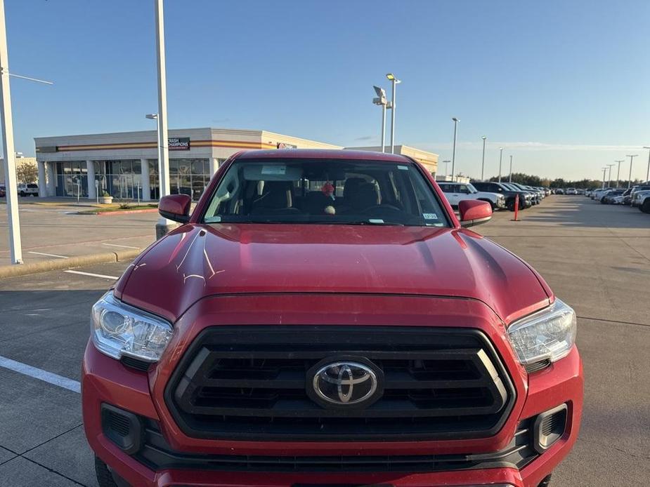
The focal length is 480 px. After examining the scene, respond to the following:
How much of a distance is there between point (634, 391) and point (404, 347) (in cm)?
321

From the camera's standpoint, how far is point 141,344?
72.2 inches

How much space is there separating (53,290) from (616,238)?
15.5 metres

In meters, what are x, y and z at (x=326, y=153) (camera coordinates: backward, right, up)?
(-3.89, 0.01, 0.73)

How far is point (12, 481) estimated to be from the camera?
261 centimetres

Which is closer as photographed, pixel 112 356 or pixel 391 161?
pixel 112 356

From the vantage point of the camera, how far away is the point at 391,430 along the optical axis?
169cm

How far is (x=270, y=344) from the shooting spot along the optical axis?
5.39 feet

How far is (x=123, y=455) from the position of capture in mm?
1810

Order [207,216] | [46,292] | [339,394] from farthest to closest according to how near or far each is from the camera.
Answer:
[46,292] > [207,216] > [339,394]

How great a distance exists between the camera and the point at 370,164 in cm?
369

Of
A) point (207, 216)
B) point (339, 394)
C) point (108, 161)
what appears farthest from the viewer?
point (108, 161)

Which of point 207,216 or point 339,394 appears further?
point 207,216

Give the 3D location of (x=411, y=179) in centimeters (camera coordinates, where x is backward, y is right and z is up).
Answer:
(-367, 66, 49)

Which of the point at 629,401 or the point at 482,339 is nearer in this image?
the point at 482,339

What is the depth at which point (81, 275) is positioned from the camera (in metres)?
8.47

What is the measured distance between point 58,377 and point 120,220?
1802cm

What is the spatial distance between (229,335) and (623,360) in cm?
434

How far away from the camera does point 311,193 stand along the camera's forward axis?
343 cm

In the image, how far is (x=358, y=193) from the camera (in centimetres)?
346

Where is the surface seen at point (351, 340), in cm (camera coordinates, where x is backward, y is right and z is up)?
(-165, 9, -33)

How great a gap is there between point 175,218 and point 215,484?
7.59ft

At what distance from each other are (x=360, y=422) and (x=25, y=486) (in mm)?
2039
